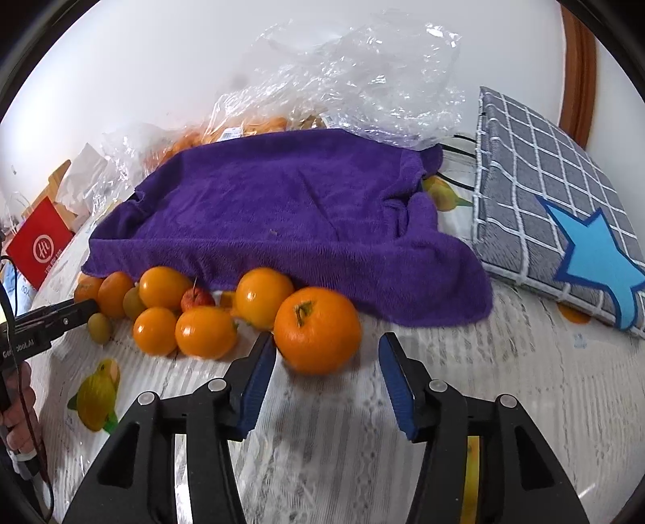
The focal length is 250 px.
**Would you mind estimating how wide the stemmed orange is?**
I'd put it at 42 millimeters.

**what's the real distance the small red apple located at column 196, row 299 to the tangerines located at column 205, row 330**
Somewhere around 31 millimeters.

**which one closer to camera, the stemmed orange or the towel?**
the stemmed orange

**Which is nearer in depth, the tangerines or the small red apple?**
It's the tangerines.

